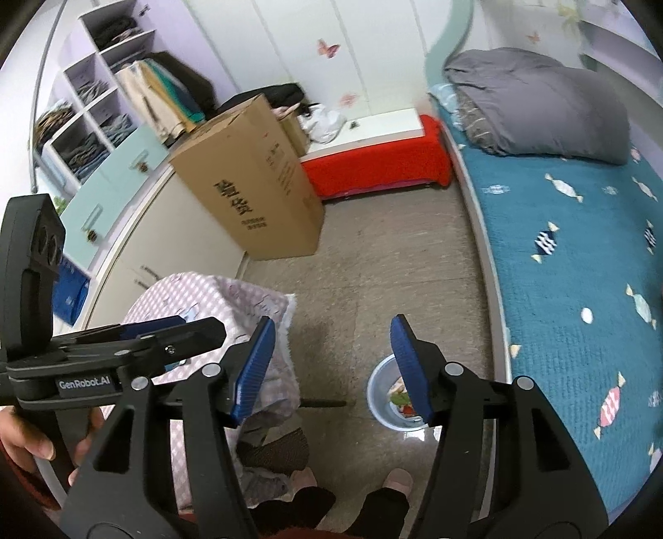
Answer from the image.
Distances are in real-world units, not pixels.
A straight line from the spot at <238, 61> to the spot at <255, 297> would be 143.8 cm long.
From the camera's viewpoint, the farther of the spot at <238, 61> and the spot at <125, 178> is the spot at <238, 61>.
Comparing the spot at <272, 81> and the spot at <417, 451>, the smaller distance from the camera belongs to the spot at <417, 451>.
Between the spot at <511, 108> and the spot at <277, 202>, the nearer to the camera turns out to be the spot at <511, 108>.
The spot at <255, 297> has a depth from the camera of 62.3 cm.
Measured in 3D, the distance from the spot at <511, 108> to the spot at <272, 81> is 130.7 cm.
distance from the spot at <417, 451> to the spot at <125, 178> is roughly 165.4 cm
